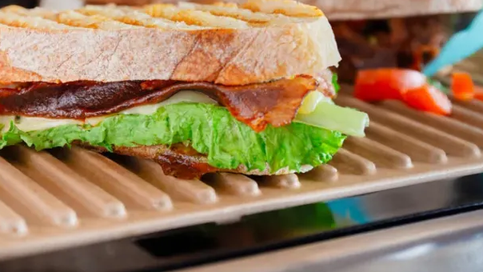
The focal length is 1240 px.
[request] From the camera's point of view, is the diced tomato seen at (386, 84) or the green lettuce seen at (168, 132) farther away?
(1) the green lettuce
(2) the diced tomato
[reply] 2
[request] Where along the depth axis is the bread slice seen at (98, 42), counting from the camera?
(1) 33.9cm
(2) 17.0cm
[reply] 1
[request] If I'm looking through this camera, how far away is the melted cheese?
(1) 69.0cm
(2) 35.1cm
[reply] 2
